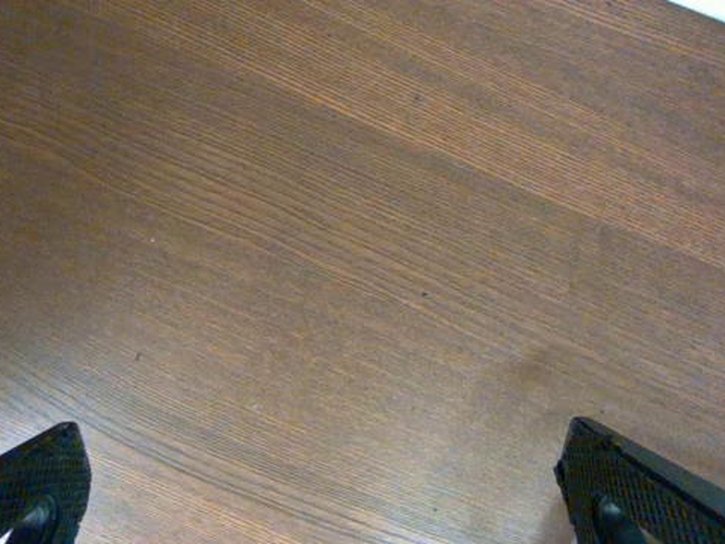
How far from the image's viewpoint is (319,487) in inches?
13.23

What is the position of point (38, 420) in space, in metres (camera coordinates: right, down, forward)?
(-0.228, 0.105, 0.328)

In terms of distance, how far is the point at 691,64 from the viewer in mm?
343

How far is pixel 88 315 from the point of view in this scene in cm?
32.9

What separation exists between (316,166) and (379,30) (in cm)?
10.2

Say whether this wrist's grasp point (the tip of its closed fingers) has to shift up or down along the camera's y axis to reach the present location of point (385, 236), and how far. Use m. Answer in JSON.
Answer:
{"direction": "up", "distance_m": 0.058}

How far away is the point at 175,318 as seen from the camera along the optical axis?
13.03 inches

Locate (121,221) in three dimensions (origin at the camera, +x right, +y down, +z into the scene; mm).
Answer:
(-167, -35, 329)

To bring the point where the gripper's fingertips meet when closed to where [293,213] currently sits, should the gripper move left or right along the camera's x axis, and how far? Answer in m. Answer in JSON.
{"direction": "left", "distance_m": 0.040}

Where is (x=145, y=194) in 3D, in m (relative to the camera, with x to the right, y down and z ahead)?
(-0.150, -0.054, 0.329)

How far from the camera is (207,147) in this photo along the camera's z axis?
33.0 centimetres

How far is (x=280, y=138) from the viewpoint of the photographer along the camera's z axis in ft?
1.090

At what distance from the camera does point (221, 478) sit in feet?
1.094

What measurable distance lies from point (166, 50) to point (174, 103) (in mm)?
37

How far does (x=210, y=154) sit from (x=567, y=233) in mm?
249

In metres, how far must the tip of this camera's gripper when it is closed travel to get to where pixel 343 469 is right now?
0.262

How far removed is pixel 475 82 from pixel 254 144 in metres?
0.156

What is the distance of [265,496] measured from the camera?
33.5 cm

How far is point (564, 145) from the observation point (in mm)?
341

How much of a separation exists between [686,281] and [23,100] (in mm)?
474

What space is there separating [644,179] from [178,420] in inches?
14.11

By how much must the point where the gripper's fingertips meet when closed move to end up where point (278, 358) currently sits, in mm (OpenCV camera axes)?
(-50, 26, 239)
